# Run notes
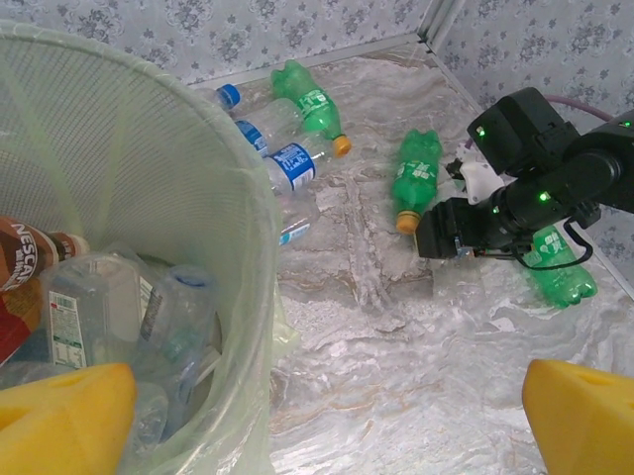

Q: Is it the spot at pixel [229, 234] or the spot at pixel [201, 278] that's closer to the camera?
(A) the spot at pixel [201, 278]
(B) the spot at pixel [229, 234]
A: B
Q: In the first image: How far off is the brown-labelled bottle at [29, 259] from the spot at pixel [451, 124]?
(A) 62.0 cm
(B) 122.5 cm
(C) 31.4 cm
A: A
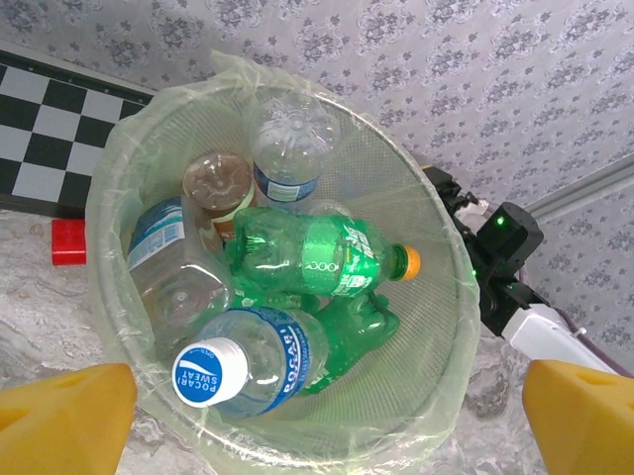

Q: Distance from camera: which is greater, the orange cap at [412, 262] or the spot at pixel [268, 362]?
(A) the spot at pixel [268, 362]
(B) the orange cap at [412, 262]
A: B
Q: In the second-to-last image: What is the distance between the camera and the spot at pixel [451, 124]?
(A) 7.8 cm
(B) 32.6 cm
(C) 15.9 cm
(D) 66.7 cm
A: D
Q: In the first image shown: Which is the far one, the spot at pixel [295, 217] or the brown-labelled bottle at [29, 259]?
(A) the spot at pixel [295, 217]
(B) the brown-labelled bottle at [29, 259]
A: A
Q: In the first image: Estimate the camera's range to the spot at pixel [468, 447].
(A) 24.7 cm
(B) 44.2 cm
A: B
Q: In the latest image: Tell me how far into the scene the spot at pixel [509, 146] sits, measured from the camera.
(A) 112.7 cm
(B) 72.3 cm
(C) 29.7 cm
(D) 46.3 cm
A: B
